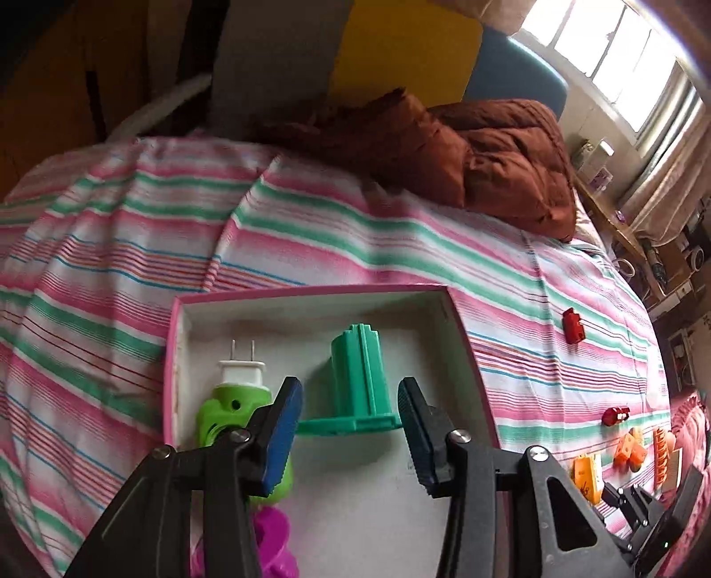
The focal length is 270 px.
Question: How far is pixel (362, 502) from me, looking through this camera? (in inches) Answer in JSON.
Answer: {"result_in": 5.3}

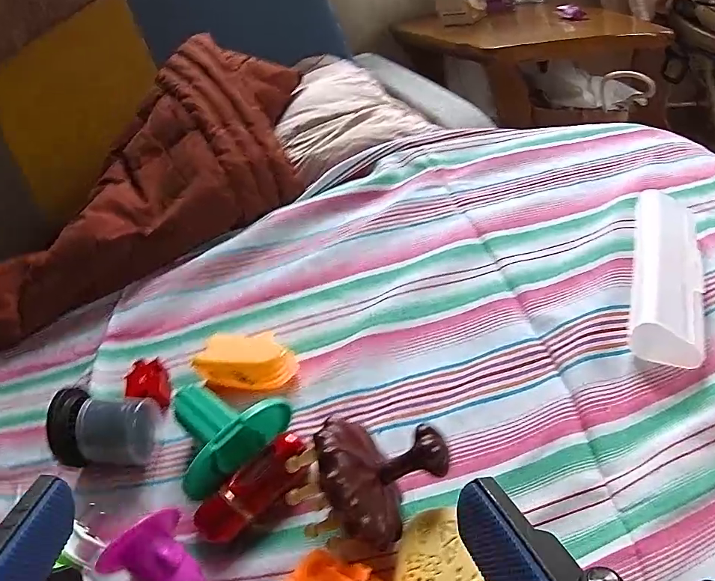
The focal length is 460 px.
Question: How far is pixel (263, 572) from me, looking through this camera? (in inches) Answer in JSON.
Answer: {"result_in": 7.5}

